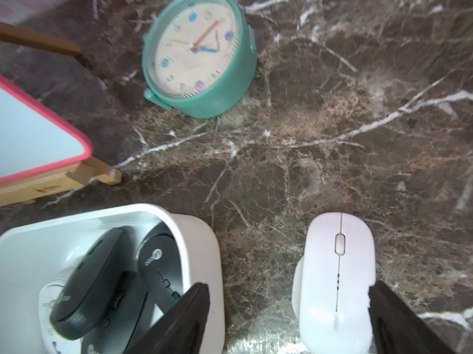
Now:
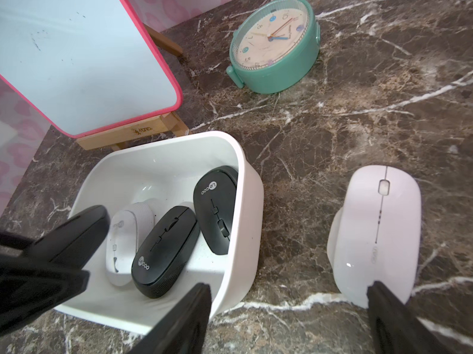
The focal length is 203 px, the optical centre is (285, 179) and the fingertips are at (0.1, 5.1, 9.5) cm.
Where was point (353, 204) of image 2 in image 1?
[313, 268]
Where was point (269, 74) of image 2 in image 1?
[202, 102]
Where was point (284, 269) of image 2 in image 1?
[253, 325]
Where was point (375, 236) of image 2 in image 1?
[335, 303]
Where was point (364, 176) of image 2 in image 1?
[321, 228]
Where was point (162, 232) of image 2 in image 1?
[109, 312]
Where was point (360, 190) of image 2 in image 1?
[318, 249]
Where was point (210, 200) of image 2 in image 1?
[157, 272]
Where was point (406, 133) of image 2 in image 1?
[358, 168]
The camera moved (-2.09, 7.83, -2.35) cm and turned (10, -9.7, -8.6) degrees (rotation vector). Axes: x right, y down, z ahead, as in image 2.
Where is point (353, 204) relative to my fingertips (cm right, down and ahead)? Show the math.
Same point in image 1: (313, 268)
Lens distortion: small
Corrected for the turn = (313, 268) rotated by (-10, 9.7, 8.6) degrees = (335, 325)
Disparity in y = 325 − 204 = 121 px
Pixels from centre = 325 − 179 = 146 px
Depth = (focal length × move down − pixels from centre × move ahead) / disparity = (203 × 7.83 − 146 × (-2.35)) / 121 = (1589.49 − (-343.1)) / 121 = 1932.59 / 121 = 16.0 cm
Right of the camera = (x − centre x) × depth / focal length = (353 − 285) × 16.0 / 203 = 5.4 cm
Down from the camera = (y − centre y) × depth / focal length = (204 − 179) × 16.0 / 203 = 2.0 cm
Offset = (right, down, depth) − fingertips = (5.4, 2.0, 16.0) − (0.1, 5.1, 9.5) = (5.3, -3.1, 6.5) cm
Is that point where the fingertips would close? no
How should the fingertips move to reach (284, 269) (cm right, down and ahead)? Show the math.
Same point in image 1: (253, 325)
Lens distortion: small
Corrected for the turn = (253, 325) rotated by (-10, 9.7, 8.6) degrees = (258, 377)
Disparity in y = 377 − 269 = 108 px
Pixels from centre = 377 − 179 = 198 px
Depth = (focal length × move down − pixels from centre × move ahead) / disparity = (203 × 7.83 − 198 × (-2.35)) / 108 = (1589.49 − (-465.3)) / 108 = 2054.79 / 108 = 19.0 cm
Right of the camera ≈ 0.0 cm
Down from the camera ≈ 7.9 cm
Offset = (right, down, depth) − fingertips = (0.0, 7.9, 19.0) − (0.1, 5.1, 9.5) = (-0.1, 2.8, 9.5) cm
Is that point where the fingertips would close? no
